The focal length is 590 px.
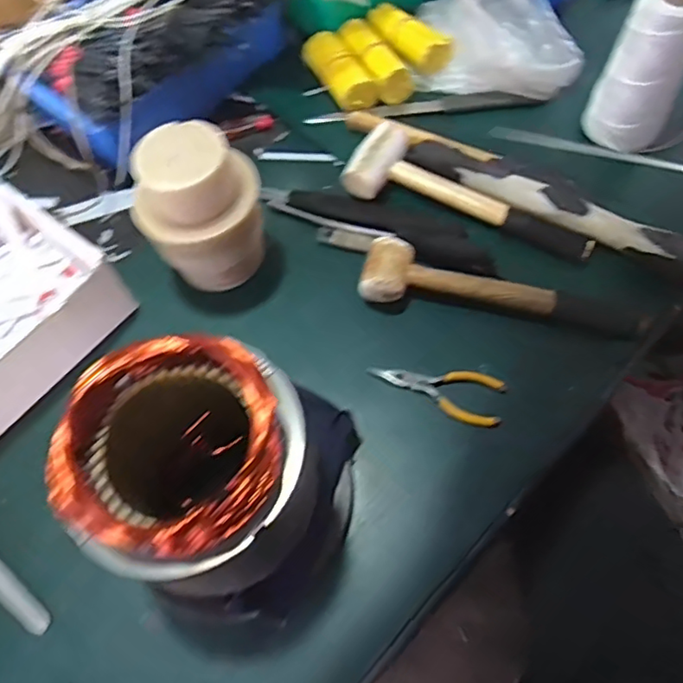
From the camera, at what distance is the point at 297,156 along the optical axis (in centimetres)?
70.5

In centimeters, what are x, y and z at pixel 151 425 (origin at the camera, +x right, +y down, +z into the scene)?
(-14.1, 6.3, 43.7)

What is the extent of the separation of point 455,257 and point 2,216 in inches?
18.49

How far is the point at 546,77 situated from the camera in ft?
2.28

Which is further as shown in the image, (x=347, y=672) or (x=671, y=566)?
(x=671, y=566)

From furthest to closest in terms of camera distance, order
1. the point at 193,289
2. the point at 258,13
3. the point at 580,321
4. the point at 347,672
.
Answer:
1. the point at 258,13
2. the point at 193,289
3. the point at 580,321
4. the point at 347,672

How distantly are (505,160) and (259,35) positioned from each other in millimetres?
360

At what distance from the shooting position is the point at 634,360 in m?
0.55

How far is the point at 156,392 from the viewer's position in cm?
43.6

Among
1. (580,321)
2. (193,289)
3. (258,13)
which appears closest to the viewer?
(580,321)

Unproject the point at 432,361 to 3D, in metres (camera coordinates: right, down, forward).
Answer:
(0.085, 0.019, 0.549)

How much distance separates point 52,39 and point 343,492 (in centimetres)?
59.1

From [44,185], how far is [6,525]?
0.42 metres

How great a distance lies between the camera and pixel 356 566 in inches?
19.54

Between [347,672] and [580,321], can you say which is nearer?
[347,672]

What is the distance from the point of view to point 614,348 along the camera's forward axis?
1.813 ft

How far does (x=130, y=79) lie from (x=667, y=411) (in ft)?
3.31

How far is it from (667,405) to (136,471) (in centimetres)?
97.1

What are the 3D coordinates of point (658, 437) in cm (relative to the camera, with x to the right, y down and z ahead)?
(58.0, 17.6, 107.8)

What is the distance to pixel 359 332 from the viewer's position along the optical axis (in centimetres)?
57.9

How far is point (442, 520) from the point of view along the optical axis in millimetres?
503

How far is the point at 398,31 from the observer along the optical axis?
732mm
